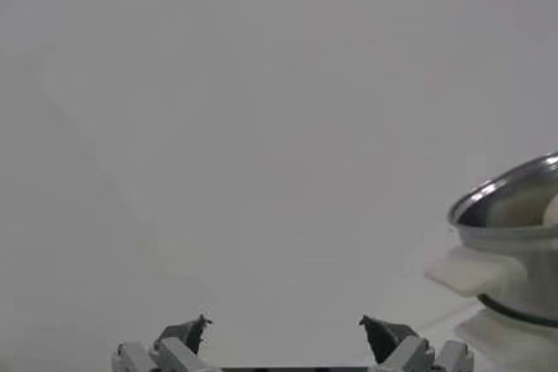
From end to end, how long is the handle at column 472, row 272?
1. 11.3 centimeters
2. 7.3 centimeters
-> 2. 7.3 centimeters
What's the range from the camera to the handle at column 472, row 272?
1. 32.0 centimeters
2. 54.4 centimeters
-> 1. 32.0 centimeters
